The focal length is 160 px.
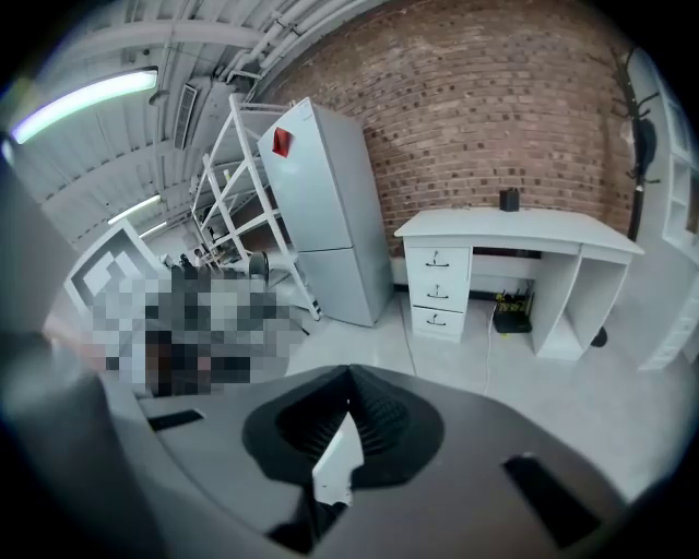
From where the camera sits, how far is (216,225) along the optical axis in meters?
2.931

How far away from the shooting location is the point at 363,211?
1.014m

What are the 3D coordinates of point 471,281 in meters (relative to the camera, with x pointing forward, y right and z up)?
(1.132, 0.945, -0.009)

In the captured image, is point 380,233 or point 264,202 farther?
point 380,233

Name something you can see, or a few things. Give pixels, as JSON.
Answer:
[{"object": "desk", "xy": [513, 229]}]

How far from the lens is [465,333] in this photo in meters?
0.965

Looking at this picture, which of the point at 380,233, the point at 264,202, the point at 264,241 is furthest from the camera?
the point at 264,241

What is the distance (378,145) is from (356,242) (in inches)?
31.55

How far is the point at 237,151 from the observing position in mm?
1249

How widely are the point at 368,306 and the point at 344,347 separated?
363 millimetres

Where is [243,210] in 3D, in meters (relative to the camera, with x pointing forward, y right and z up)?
(2.306, -1.779, 1.149)

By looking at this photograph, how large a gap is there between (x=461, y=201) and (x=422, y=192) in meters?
0.288

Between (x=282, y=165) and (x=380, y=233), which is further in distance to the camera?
(x=380, y=233)

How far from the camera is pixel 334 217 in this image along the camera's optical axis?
2.854 feet

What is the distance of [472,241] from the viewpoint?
0.614m

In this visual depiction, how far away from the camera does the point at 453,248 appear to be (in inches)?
26.75

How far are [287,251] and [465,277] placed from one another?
1.183m

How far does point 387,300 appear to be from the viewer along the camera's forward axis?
1.468 metres
